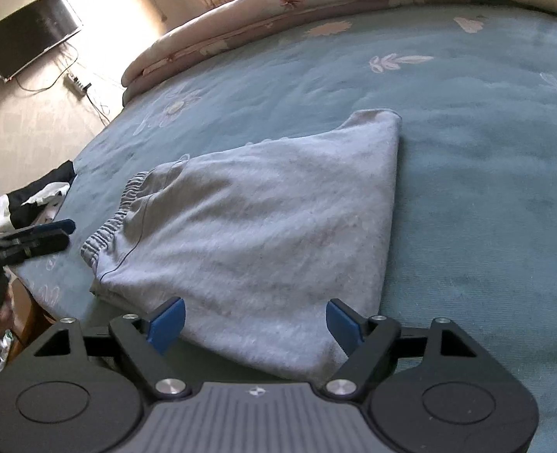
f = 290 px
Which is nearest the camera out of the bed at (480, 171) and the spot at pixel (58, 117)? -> bed at (480, 171)
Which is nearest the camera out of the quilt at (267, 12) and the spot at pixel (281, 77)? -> spot at pixel (281, 77)
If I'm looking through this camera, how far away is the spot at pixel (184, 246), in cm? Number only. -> 24.6
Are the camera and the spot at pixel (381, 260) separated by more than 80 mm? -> Yes.
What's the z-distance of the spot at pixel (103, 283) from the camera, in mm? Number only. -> 259
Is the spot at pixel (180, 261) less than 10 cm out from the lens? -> No.
